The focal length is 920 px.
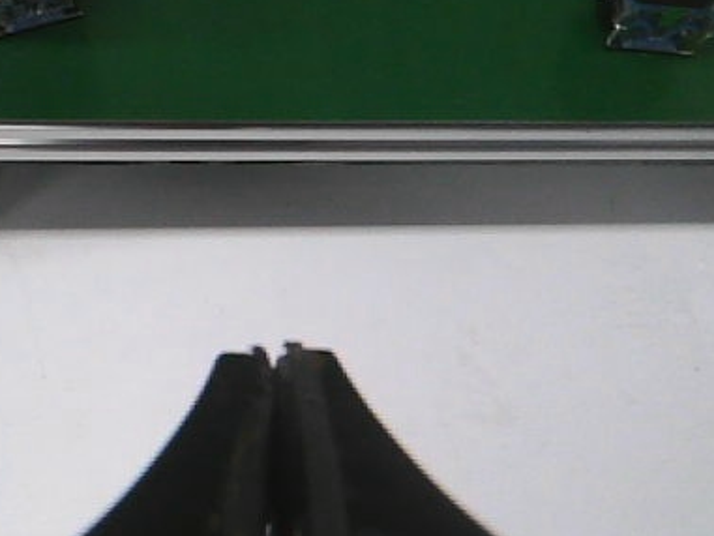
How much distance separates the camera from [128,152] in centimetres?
29.1

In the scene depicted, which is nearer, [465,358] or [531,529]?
[531,529]

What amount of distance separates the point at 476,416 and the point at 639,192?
12.8cm

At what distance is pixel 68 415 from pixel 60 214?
78 mm

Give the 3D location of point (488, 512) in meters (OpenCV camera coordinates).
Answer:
(0.044, 0.082, 0.324)

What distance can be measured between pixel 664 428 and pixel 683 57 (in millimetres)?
133

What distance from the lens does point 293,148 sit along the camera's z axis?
30.2 cm

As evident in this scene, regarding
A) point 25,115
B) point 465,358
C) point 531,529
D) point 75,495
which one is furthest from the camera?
point 465,358

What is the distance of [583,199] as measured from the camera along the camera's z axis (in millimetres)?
391

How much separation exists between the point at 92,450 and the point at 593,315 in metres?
0.19

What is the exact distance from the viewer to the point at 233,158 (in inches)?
11.88

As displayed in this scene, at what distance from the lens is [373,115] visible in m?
0.30

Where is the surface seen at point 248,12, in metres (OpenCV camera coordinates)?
(-0.037, -0.088, 0.309)

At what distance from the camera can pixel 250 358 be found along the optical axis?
0.12 m

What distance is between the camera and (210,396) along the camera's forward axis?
0.351 feet

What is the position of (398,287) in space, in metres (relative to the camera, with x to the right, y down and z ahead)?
(0.016, 0.007, 0.355)

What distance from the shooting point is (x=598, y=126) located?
316 millimetres

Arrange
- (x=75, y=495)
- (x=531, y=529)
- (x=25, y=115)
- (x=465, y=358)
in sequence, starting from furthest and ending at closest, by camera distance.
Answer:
(x=465, y=358)
(x=531, y=529)
(x=75, y=495)
(x=25, y=115)

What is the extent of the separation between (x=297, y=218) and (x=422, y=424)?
91mm

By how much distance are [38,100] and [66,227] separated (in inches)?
2.78

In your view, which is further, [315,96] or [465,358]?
[465,358]

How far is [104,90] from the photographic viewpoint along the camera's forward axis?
284 mm

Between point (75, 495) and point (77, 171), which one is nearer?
point (75, 495)
